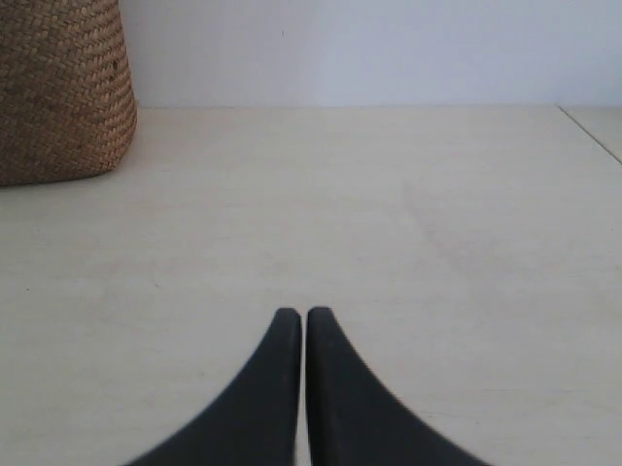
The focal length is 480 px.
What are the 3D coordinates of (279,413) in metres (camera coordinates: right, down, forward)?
(-0.004, 0.030, 0.071)

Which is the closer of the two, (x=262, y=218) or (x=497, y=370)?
(x=497, y=370)

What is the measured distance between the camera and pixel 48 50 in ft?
1.368

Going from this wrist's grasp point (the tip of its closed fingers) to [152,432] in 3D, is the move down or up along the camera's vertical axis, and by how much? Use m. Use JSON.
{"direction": "down", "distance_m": 0.095}

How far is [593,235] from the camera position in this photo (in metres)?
0.428

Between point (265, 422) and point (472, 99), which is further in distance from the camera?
point (472, 99)

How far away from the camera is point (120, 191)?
18.94 inches

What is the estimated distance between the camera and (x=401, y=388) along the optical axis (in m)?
0.302

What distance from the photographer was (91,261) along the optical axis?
39.7 centimetres

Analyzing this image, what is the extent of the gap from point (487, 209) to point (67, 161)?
1.345 feet

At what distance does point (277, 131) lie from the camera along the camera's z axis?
1.952 ft

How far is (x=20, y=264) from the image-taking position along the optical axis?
39.4cm

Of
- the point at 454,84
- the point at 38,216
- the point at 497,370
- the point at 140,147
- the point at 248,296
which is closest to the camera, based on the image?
the point at 497,370

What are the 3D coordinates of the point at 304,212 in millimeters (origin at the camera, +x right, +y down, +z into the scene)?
(-5, 0, 456)

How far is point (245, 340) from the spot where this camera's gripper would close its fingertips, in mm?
224

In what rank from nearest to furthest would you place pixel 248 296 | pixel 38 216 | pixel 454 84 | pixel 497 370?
pixel 497 370 < pixel 248 296 < pixel 38 216 < pixel 454 84

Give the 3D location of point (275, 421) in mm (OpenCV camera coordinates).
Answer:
(-5, 30, 69)

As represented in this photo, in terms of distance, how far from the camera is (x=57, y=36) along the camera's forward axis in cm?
41.7

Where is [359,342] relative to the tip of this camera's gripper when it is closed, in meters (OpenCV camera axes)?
(0.035, 0.058, 0.211)

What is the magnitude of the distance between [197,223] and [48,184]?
0.174 metres

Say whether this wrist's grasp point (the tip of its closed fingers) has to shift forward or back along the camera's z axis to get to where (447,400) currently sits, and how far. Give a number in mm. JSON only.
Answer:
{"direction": "forward", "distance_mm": 176}

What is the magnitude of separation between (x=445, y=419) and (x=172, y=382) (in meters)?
0.169

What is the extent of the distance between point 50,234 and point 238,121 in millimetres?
272

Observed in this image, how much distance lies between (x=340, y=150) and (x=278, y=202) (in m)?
0.124

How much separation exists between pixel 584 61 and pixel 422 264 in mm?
418

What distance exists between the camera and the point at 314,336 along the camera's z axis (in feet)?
0.327
